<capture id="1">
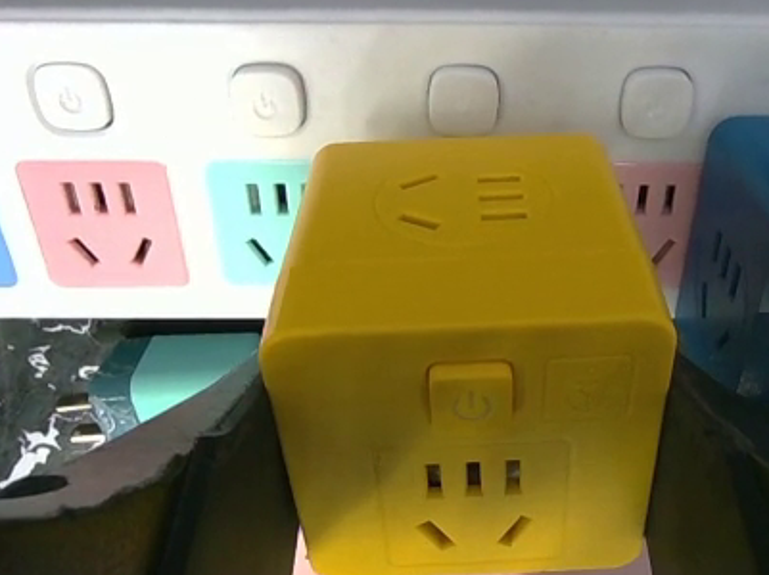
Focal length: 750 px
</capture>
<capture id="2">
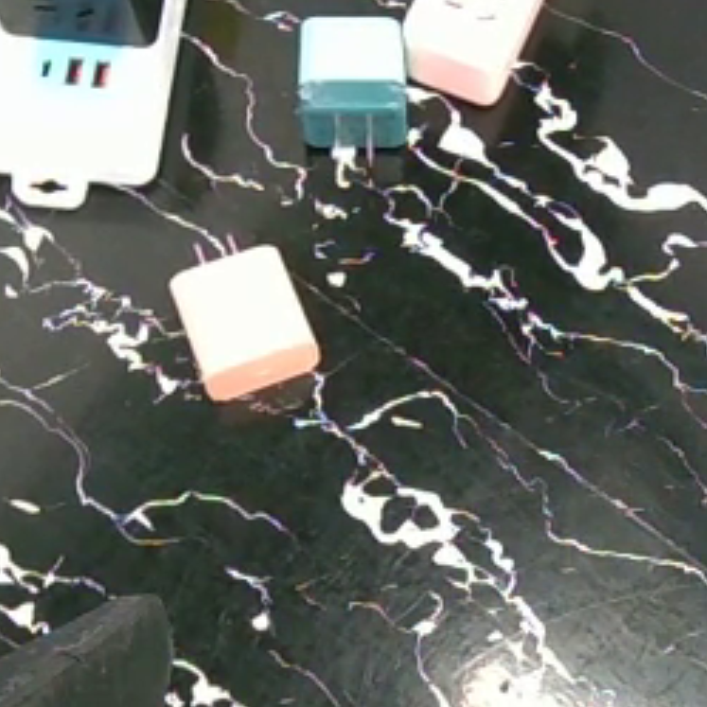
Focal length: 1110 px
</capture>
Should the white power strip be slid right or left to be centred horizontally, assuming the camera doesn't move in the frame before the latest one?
Right
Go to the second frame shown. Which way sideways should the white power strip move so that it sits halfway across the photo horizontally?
Right
